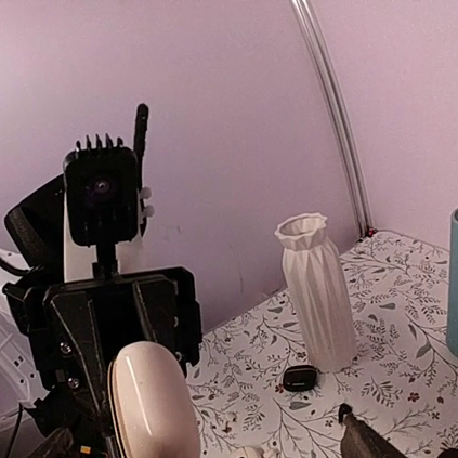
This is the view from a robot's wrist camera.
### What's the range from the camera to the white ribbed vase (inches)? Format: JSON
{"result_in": 17.9}

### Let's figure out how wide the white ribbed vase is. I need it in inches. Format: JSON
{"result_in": 3.0}

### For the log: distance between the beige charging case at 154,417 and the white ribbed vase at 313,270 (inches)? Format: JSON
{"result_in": 15.0}

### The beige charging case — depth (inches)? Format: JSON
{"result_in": 4.3}

